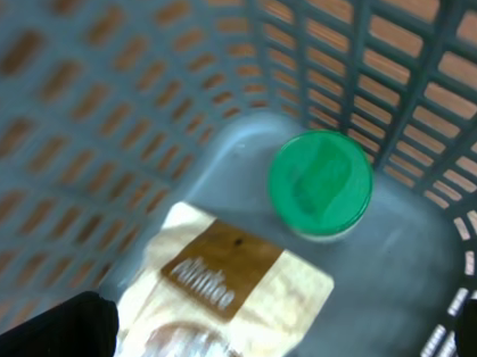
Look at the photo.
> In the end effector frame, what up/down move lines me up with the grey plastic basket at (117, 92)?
up 26 millimeters
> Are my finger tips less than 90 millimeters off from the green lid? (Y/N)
N
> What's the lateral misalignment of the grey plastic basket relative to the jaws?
left 95 millimeters
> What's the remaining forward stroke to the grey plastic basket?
143 millimeters
